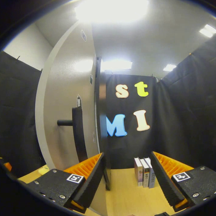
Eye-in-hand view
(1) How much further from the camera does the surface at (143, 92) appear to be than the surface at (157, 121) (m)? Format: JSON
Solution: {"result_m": 0.212}
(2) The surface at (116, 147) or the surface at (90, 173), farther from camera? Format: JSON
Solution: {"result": "surface at (116, 147)"}
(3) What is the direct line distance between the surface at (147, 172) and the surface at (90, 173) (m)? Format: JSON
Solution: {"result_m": 0.540}
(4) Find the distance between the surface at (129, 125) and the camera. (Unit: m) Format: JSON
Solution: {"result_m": 1.223}
